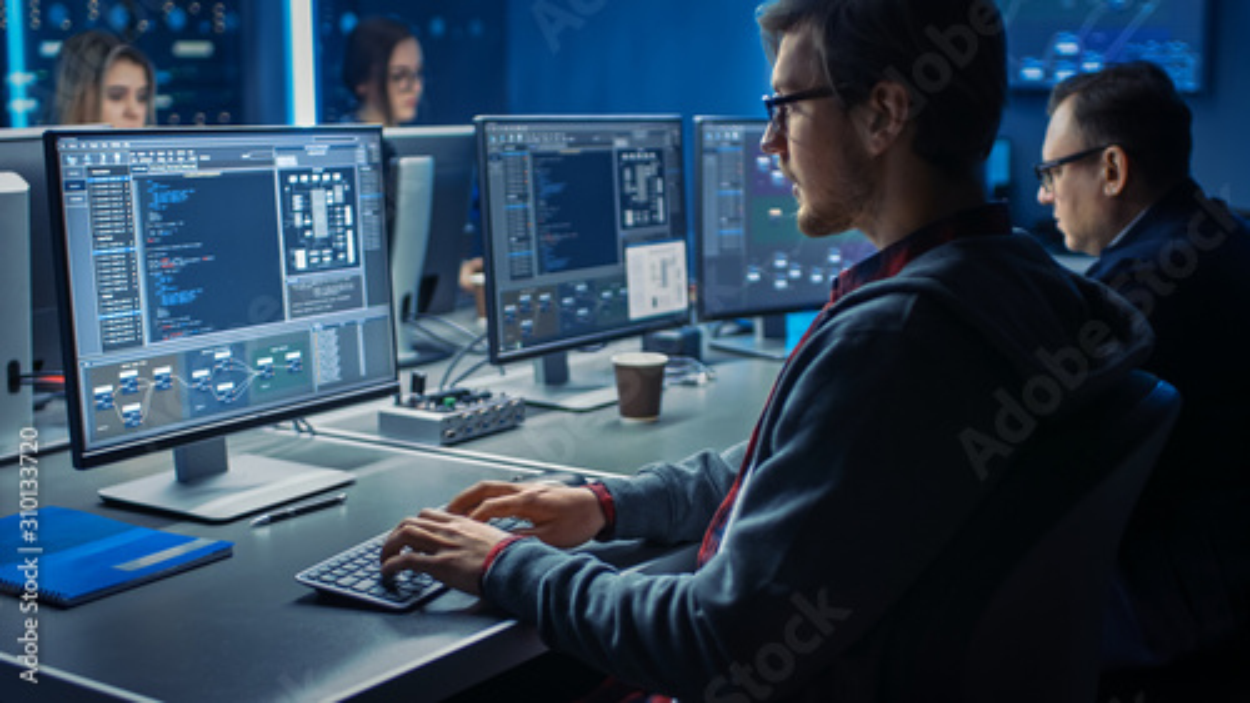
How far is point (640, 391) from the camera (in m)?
2.258
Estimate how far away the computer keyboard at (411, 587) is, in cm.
141.3
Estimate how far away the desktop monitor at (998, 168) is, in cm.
432.0
